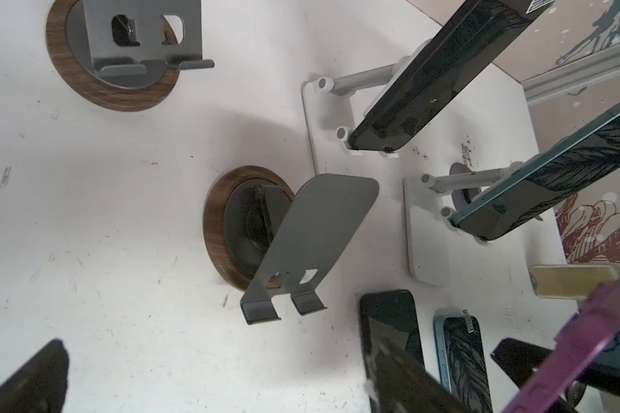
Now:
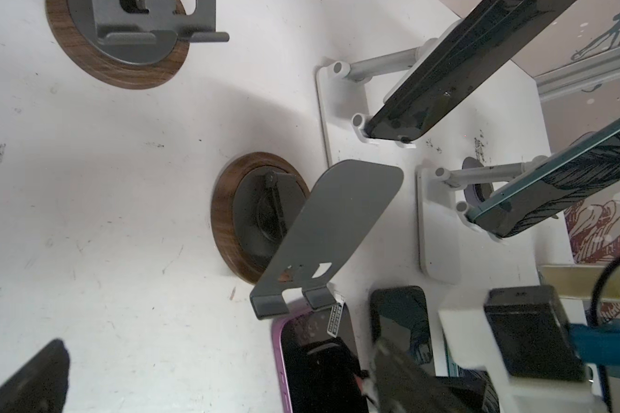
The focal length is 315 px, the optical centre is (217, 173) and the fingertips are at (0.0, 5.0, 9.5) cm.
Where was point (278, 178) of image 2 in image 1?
[266, 190]
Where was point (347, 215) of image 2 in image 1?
[328, 225]
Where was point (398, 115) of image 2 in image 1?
[384, 125]
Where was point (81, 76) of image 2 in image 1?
[80, 101]
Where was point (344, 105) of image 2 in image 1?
[329, 118]
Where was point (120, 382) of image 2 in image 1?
[119, 387]
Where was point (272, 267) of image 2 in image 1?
[260, 274]
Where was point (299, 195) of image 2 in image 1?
[286, 206]
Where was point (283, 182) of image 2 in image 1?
[271, 194]
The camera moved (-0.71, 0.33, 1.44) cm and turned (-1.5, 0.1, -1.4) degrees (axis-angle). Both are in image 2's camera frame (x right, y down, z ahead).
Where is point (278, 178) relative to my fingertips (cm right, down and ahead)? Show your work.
In image 1: (266, 190)
Lens distortion: small
Without the rotation = (266, 190) rotated by (1.5, -0.1, 1.4) degrees = (265, 183)
Disparity in x = 265 - 278 = -13 px
Pixels from centre = 265 - 217 = 48 px
Depth = (focal length × move right - pixels from centre × move ahead) / disparity = (315 × (-0.71) - 48 × 1.44) / (-13) = (-223.65 - 69.12) / (-13) = -292.77 / (-13) = 22.5 cm
Right of the camera = (x - centre x) × depth / focal length = (278 - 217) × 22.5 / 315 = 4.4 cm
Down from the camera = (y - centre y) × depth / focal length = (178 - 173) × 22.5 / 315 = 0.4 cm
Offset = (right, down, depth) - fingertips = (4.4, 0.4, 22.5) - (0.0, 5.0, 9.5) = (4.4, -4.6, 13.0) cm
Between the fingers? no
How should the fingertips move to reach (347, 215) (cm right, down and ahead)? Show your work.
In image 1: (328, 225)
Lens distortion: small
Without the rotation = (328, 225) rotated by (1.5, -0.1, 1.4) degrees = (326, 219)
Disparity in x = 326 - 347 = -21 px
Pixels from centre = 326 - 217 = 109 px
Depth = (focal length × move right - pixels from centre × move ahead) / disparity = (315 × (-0.71) - 109 × 1.44) / (-21) = (-223.65 - 156.96) / (-21) = -380.61 / (-21) = 18.1 cm
Right of the camera = (x - centre x) × depth / focal length = (347 - 217) × 18.1 / 315 = 7.5 cm
Down from the camera = (y - centre y) × depth / focal length = (215 - 173) × 18.1 / 315 = 2.4 cm
Offset = (right, down, depth) - fingertips = (7.5, 2.4, 18.1) - (0.0, 5.0, 9.5) = (7.5, -2.6, 8.6) cm
Between the fingers? no
